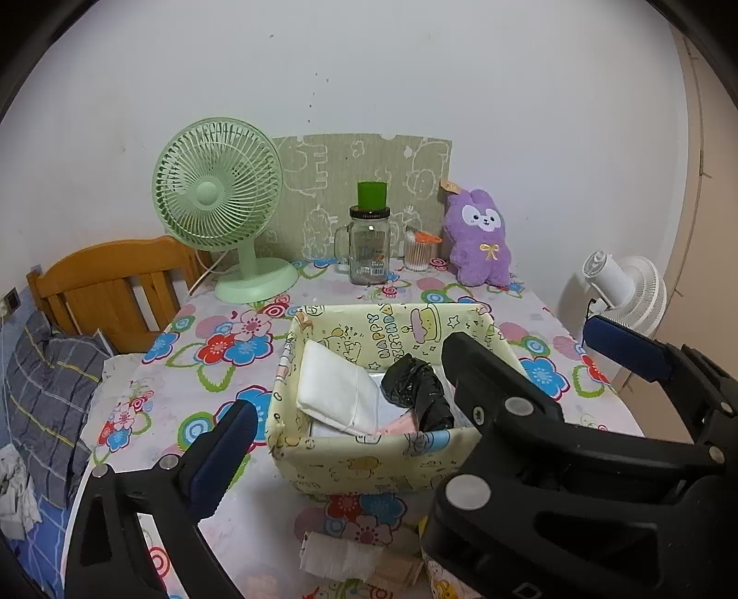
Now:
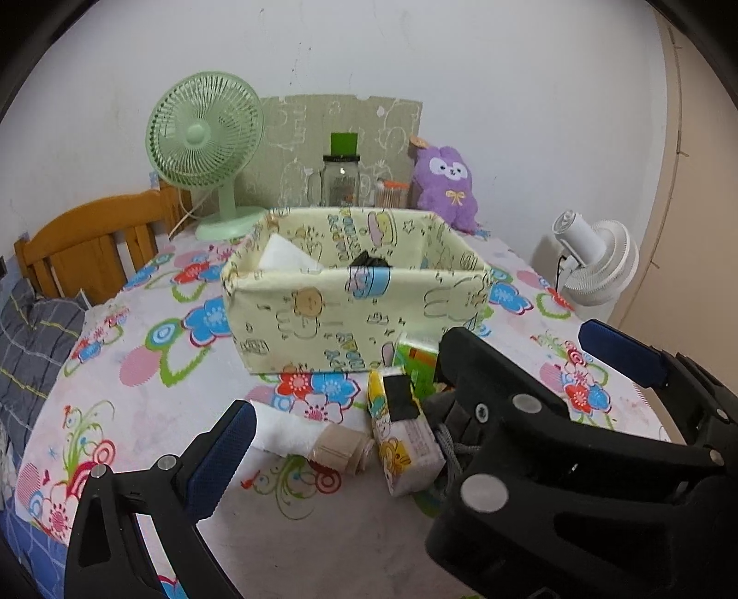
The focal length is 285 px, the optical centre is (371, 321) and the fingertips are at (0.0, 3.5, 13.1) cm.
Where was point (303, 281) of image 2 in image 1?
[360, 450]
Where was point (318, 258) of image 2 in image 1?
[357, 357]
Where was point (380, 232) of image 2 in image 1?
[423, 329]
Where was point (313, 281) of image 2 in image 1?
[370, 450]
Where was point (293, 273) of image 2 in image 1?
[348, 438]
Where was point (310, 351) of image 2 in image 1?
[361, 485]
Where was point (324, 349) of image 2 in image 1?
[376, 484]
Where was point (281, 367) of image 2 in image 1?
[331, 493]
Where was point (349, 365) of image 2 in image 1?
[398, 490]
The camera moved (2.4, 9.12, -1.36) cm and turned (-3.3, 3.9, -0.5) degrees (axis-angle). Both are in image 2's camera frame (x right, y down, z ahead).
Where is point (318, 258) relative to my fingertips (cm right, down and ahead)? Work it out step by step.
Same point in image 1: (357, 357)
Lens distortion: small
Without the rotation = (357, 357) rotated by (3.3, -3.9, 0.5) degrees = (337, 340)
Disparity in y = 340 - 258 = 82 px
Pixels from centre = 340 - 321 = 19 px
Depth = (focal length × move down - pixels from centre × move ahead) / disparity = (285 × 9.12 - 19 × (-1.36)) / 82 = (2599.2 - (-25.84)) / 82 = 2625.04 / 82 = 32.0 cm
Right of the camera ≈ -6.1 cm
Down from the camera ≈ -7.4 cm
Offset = (right, down, depth) - fingertips = (-6.1, -7.4, 32.0) - (0.0, 3.5, 13.1) = (-6.1, -10.9, 18.9) cm
If I closed now, would that point be between the fingertips? no
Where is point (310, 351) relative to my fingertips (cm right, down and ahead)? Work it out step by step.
Same point in image 1: (361, 485)
Lens distortion: too large to triangulate
Estimated depth ≈ 21.0 cm
Right of the camera = (x - centre x) × depth / focal length = (310 - 371) × 21.0 / 285 = -4.5 cm
Down from the camera = (y - centre y) × depth / focal length = (351 - 321) × 21.0 / 285 = 2.2 cm
Offset = (right, down, depth) - fingertips = (-4.5, 2.2, 21.0) - (0.0, 3.5, 13.1) = (-4.5, -1.3, 7.9) cm
If I closed now, would that point be between the fingertips? no
